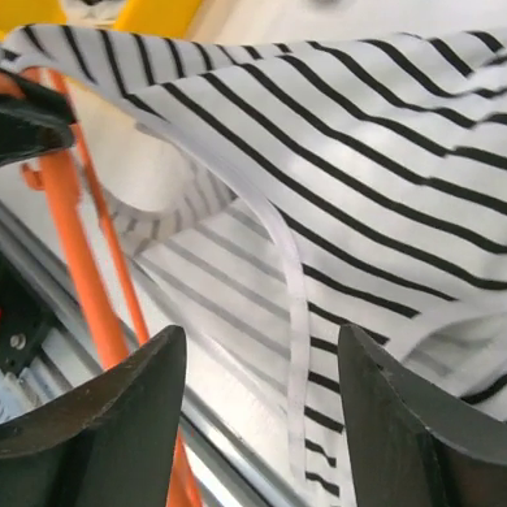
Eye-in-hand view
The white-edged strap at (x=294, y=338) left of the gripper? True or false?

false

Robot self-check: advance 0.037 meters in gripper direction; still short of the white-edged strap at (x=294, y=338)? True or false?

true

